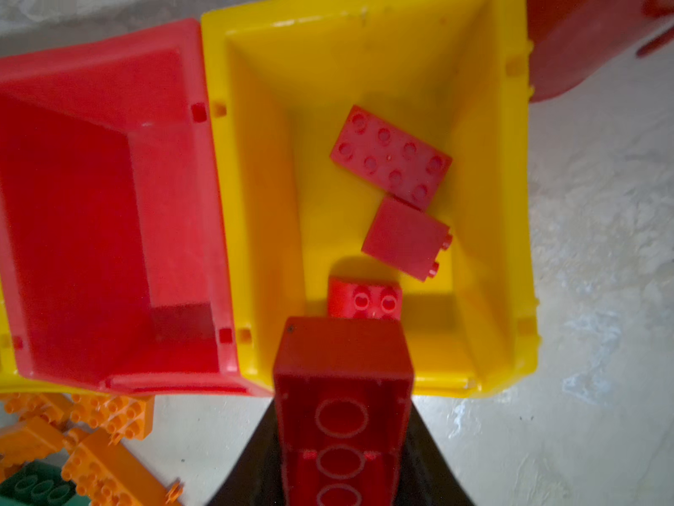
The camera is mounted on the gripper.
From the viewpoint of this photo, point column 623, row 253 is 6.7in away.
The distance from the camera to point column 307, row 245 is 7.4in.
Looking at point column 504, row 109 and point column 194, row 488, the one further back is point column 194, row 488.
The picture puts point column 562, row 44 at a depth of 4.6in.
